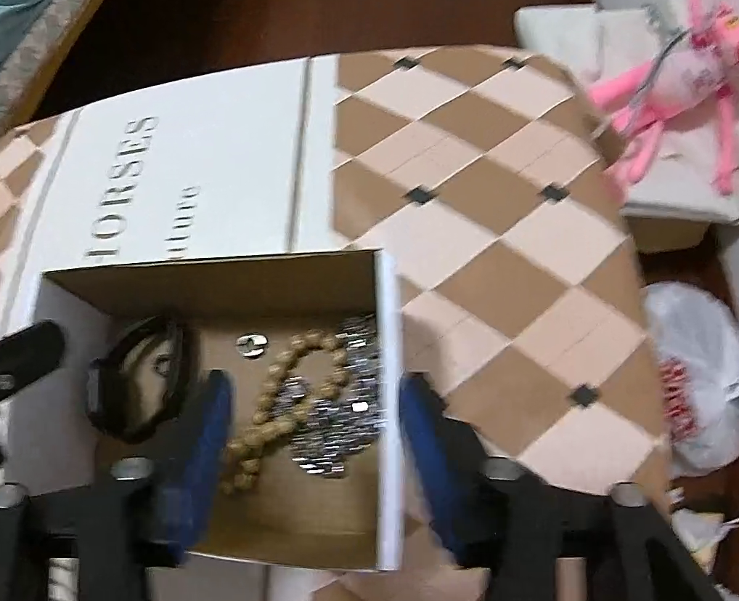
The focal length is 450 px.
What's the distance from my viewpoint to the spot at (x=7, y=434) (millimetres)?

151 mm.

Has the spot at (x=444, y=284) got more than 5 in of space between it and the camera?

Yes.

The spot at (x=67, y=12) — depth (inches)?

19.6 in.

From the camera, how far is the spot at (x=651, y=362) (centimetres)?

21.0 cm.

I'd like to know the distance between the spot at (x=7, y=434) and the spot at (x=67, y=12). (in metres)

0.718 m.

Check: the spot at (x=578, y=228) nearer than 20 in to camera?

Yes.

